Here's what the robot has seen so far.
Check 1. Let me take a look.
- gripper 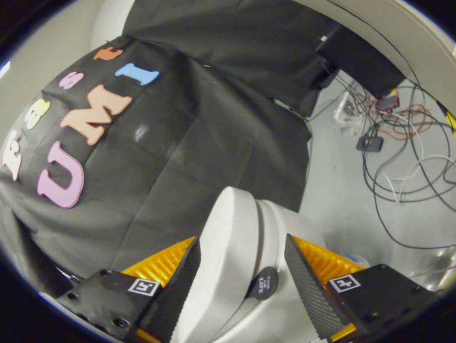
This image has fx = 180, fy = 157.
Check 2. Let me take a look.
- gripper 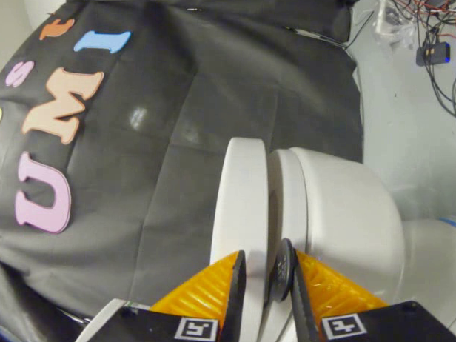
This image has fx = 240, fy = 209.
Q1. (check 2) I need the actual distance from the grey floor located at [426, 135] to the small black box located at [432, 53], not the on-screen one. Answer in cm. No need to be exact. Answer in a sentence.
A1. The direct distance between the grey floor located at [426, 135] and the small black box located at [432, 53] works out to 25 cm.

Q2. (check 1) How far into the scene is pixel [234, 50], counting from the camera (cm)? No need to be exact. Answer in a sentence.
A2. The scene depth at pixel [234, 50] is 87 cm.

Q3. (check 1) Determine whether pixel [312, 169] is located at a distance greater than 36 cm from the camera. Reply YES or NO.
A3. YES

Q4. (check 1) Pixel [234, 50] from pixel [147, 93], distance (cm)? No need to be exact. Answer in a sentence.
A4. In the real scene, pixel [234, 50] and pixel [147, 93] are separated by 59 cm, point to point.

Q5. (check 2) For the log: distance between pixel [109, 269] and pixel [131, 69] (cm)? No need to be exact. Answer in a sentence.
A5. A string stretched from pixel [109, 269] to pixel [131, 69] would measure 86 cm.

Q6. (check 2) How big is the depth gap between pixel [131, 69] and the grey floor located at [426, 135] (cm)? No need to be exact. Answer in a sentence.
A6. The difference in camera distance, pixel [131, 69] minus the grey floor located at [426, 135], is 41 cm.

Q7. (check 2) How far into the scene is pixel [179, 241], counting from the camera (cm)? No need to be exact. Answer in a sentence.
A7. Pixel [179, 241] has a depth from the camera of 73 cm.

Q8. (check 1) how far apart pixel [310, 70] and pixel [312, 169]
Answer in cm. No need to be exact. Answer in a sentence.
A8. distance from pixel [310, 70] to pixel [312, 169] is roughly 71 cm

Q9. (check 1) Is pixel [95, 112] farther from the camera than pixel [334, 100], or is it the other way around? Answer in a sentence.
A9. Comparing pixel [334, 100] and pixel [95, 112], the more distant object is pixel [334, 100].

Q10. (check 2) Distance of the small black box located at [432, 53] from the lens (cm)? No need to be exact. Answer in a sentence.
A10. From the lens, the small black box located at [432, 53] is about 36 cm away.

